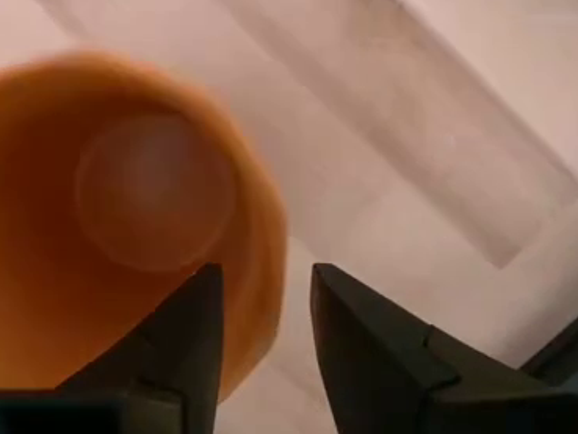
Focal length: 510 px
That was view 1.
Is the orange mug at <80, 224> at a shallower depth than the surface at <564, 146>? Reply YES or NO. YES
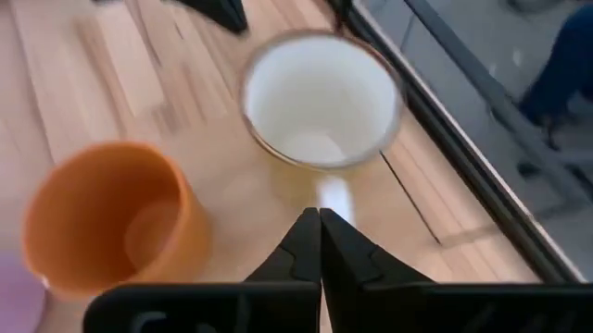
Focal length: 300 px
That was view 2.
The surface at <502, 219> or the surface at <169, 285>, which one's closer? the surface at <169, 285>
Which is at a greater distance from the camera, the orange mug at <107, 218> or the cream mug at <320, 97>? the orange mug
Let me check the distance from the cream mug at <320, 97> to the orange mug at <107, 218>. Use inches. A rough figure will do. ~7 inches
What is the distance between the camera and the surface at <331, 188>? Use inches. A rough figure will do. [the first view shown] ~8 inches
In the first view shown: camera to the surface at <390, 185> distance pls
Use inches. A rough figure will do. ~8 inches
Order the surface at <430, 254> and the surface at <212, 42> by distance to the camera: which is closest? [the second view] the surface at <430, 254>
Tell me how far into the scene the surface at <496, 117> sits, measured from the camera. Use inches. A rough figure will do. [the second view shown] ~51 inches
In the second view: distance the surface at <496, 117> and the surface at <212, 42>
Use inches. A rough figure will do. ~53 inches
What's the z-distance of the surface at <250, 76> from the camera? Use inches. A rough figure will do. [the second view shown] ~7 inches
